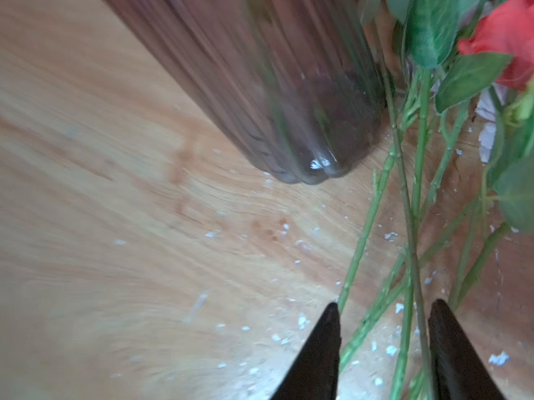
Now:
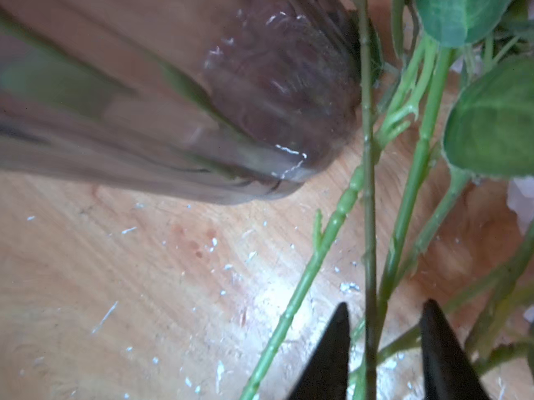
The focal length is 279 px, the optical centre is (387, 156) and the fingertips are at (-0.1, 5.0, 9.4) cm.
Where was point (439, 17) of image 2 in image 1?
[422, 54]
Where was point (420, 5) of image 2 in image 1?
[412, 51]
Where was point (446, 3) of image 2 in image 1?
[424, 46]
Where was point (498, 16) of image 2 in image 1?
[450, 47]
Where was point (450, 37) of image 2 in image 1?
[430, 63]
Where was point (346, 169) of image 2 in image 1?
[376, 160]
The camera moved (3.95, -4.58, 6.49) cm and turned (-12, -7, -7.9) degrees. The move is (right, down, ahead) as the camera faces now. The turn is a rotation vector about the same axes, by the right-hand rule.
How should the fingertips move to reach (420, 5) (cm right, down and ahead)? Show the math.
In image 1: (412, 51)
Lens distortion: small
Without the rotation = (412, 51) rotated by (12, 7, 7.9) degrees = (472, -18)
Shift in x = 472 - 420 = 52 px
Pixels from centre = 472 - 387 = 85 px
Depth = (focal length * move right - pixels from centre * move ahead) / shift = (279 * 3.95 - 85 * 6.49) / 52 = (1102.05 - 551.65) / 52 = 550.4 / 52 = 10.6 cm
Right of the camera: about 1.3 cm
Down from the camera: about -5.4 cm
Offset = (right, down, depth) - fingertips = (1.3, -5.4, 10.6) - (-0.1, 5.0, 9.4) = (1.4, -10.4, 1.2) cm
Between the fingers? no
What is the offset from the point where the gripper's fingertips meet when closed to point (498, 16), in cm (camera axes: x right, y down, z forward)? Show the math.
In image 1: (450, 47)
Lens distortion: small, but non-square pixels can throw off triangulation
Depth by eye: about 8.5 cm
Right of the camera: about 3.4 cm
Down from the camera: about -4.0 cm
Offset = (right, down, depth) - fingertips = (3.4, -4.0, 8.5) - (-0.1, 5.0, 9.4) = (3.5, -9.0, -0.9) cm
Between the fingers? no
